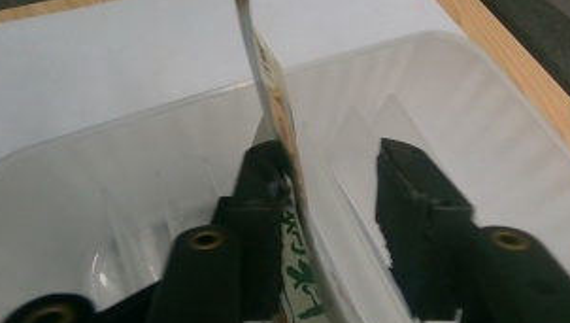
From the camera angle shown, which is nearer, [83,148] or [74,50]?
[83,148]

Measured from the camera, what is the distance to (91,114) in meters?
0.279

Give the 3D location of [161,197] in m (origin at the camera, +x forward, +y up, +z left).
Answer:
(0.214, -0.018, 0.064)

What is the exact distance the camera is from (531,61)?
0.356 m

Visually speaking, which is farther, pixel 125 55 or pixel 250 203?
pixel 125 55

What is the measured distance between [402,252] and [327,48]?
26.4 centimetres

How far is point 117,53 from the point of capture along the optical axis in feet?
1.005

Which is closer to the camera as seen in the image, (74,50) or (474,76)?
(474,76)

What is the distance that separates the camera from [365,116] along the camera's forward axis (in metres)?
0.234

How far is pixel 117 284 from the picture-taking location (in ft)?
0.736

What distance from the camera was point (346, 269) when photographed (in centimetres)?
23.1

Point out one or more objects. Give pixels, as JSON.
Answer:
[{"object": "upright packet", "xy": [274, 104]}]

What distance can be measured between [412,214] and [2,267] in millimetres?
153

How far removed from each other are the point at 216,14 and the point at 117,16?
0.077 meters

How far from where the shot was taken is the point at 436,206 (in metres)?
0.075

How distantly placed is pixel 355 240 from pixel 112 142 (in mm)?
139

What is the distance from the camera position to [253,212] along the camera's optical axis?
0.080 m

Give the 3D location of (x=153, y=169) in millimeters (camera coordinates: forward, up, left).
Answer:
(196, -3, 62)
